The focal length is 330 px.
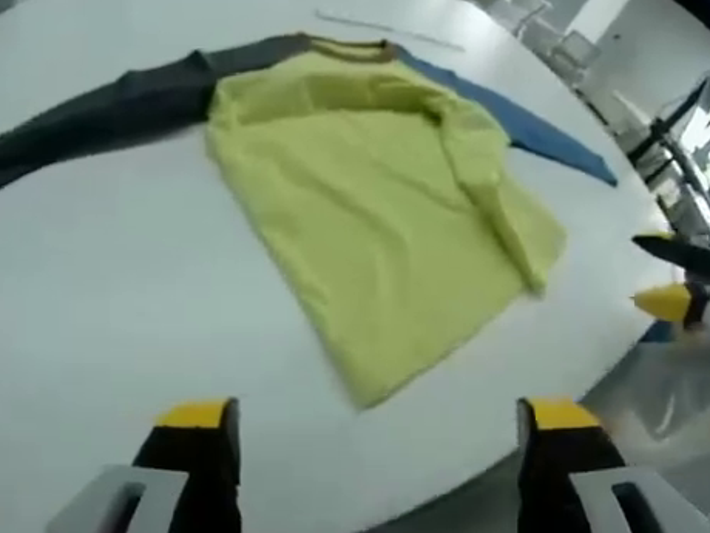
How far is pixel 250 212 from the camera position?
19.9 centimetres

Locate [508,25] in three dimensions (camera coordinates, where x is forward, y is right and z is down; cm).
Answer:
(176.0, 111.9, -181.4)

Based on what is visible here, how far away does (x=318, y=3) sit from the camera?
434 mm

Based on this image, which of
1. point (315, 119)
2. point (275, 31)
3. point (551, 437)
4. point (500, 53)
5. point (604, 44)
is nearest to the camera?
point (551, 437)

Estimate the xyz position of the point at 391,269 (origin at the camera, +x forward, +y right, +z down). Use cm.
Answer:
(20.9, 2.3, 0.2)

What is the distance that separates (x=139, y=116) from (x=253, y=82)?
0.10m

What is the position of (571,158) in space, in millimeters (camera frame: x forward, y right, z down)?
(404, 331, -167)

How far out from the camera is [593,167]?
0.43 m

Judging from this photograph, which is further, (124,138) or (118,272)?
(124,138)

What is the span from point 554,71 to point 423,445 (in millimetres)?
3840

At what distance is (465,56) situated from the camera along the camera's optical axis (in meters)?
0.48

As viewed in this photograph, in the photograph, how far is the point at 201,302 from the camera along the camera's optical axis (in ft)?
0.54

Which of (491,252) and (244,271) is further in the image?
(491,252)

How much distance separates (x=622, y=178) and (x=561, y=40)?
3.41 metres

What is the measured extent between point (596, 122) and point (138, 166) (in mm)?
941

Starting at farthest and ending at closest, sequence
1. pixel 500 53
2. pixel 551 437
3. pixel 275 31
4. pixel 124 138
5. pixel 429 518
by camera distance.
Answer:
1. pixel 500 53
2. pixel 275 31
3. pixel 124 138
4. pixel 429 518
5. pixel 551 437

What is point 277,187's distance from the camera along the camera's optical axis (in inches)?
8.40

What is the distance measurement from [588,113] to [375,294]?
2.801 feet

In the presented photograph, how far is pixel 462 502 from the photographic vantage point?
147mm

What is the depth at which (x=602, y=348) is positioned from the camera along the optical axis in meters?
0.24

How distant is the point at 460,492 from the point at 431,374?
0.08 m

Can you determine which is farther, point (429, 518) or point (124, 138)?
point (124, 138)

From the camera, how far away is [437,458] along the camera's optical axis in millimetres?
159
